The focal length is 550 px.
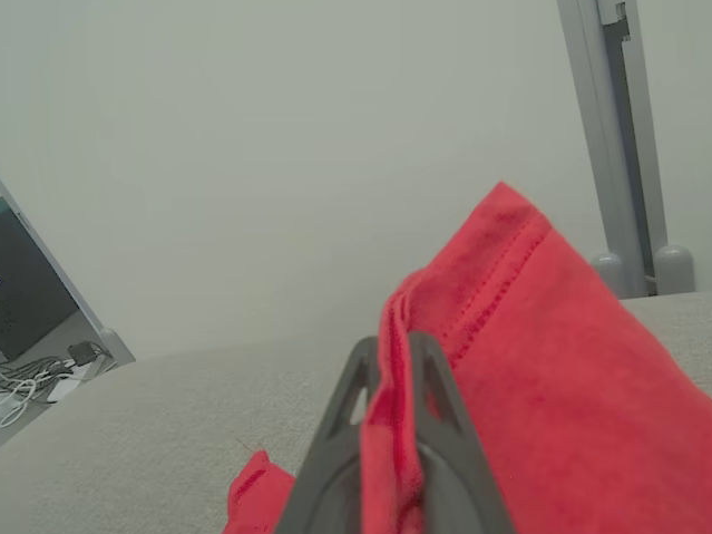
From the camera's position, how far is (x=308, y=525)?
0.063 meters

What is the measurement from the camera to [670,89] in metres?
0.517

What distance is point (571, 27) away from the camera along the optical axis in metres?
0.534

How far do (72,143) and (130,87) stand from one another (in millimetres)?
176

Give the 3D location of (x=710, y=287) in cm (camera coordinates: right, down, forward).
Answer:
(39.0, 2.2, 58.3)

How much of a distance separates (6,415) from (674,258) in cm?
206.3

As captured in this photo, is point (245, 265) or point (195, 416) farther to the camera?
point (245, 265)

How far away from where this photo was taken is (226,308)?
942 millimetres

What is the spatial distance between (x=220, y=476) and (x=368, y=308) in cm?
49.5

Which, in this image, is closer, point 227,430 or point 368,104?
point 227,430

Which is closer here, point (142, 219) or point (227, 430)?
point (227, 430)

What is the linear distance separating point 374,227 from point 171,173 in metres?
0.329

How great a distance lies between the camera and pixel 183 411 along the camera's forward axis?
427mm

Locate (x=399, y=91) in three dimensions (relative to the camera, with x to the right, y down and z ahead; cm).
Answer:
(4.9, -19.9, 63.7)

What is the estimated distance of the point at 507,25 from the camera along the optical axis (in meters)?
0.557

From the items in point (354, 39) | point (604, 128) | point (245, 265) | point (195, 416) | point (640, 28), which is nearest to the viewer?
point (195, 416)

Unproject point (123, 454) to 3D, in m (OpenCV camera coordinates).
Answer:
(-0.171, 0.138, 0.404)

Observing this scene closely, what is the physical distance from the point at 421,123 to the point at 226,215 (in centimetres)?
34.6

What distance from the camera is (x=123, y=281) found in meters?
1.021

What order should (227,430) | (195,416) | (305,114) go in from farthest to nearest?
(305,114) > (195,416) > (227,430)

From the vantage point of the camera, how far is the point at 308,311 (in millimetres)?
868

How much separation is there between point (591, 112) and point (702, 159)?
4.68 inches

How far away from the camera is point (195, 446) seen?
0.369 metres
